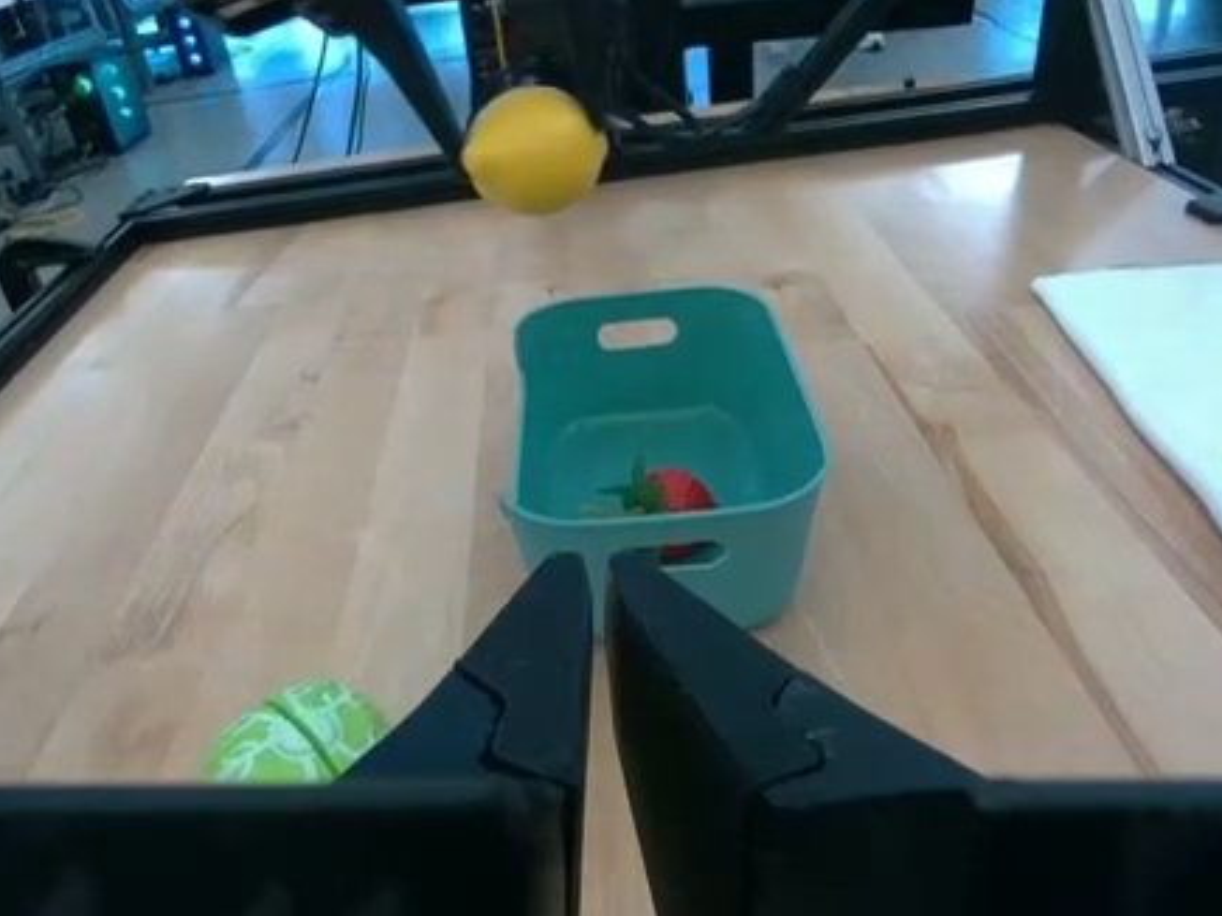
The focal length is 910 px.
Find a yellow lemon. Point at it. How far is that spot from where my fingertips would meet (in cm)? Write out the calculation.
Where the fingertips would meet: at (603, 604), depth: about 11.0 cm
Yellow lemon: at (532, 155), depth: about 29.2 cm
Ahead = object depth - fingertip depth = 29.2 - 11.0 = 18.2 cm
Right of the fingertips: about -0.6 cm
Down from the fingertips: about -11.2 cm
Distance = sqrt(ahead^2 + right^2 + down^2) = sqrt(18.2^2 + (-0.6)^2 + (-11.2)^2) = 21.4 cm
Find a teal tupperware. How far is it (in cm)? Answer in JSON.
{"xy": [689, 403], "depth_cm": 40.4}
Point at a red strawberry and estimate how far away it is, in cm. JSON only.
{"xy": [664, 490], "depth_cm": 32.7}
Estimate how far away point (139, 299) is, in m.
0.64
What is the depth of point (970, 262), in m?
0.51
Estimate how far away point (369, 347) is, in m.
0.53
